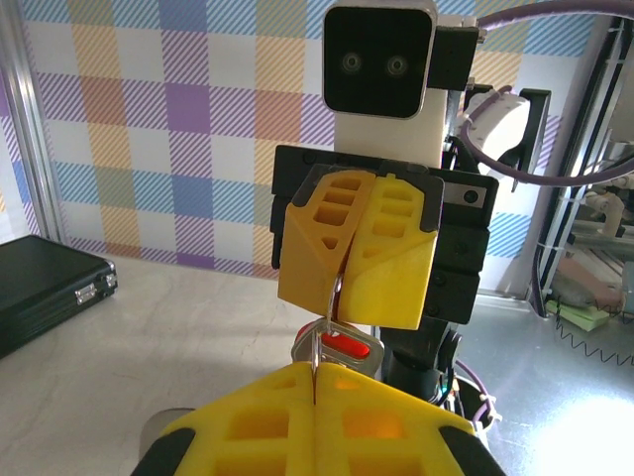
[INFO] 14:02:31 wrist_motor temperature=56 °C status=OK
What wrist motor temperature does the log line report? The log line reports a wrist motor temperature of 56 °C.
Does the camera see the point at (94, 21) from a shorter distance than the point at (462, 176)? no
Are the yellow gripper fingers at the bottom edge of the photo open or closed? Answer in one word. Closed
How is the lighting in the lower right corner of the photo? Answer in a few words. Very bright, with strong glare
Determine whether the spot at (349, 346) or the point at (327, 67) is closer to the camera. the spot at (349, 346)
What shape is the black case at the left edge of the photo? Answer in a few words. A flat rectangular box
